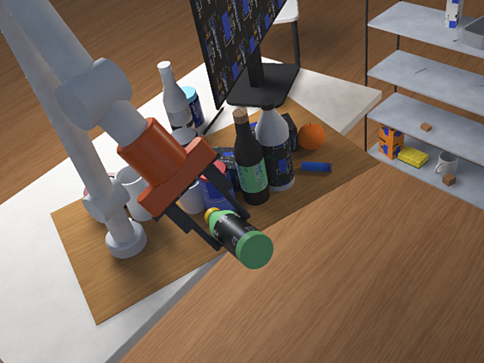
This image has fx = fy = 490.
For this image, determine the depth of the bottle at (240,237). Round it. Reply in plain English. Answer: It's 26 in away.
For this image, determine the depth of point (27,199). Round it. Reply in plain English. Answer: It's 49 in away.
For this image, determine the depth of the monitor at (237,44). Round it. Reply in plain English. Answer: It's 47 in away.
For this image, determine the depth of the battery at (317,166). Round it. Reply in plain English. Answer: It's 44 in away.
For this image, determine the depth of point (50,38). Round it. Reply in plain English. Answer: It's 23 in away.
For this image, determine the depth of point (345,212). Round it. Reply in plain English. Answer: It's 84 in away.
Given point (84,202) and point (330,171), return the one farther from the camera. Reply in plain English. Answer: Point (330,171) is farther.
